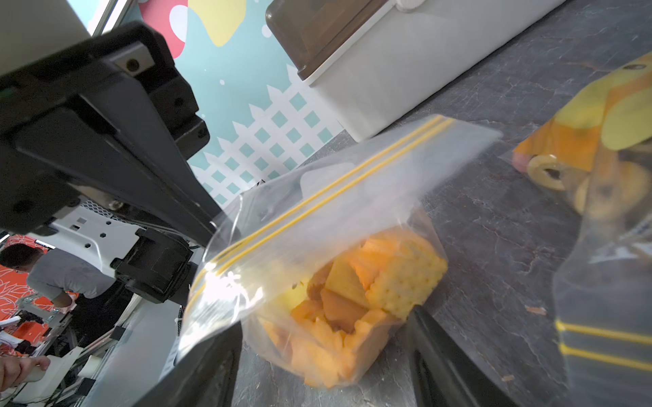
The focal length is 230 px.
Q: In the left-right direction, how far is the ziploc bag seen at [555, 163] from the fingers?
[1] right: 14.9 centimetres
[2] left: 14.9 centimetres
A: 1
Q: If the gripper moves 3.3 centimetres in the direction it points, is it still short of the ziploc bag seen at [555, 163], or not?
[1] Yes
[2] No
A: 1
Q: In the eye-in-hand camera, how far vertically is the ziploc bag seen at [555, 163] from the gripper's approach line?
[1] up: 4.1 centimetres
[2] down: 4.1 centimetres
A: 1
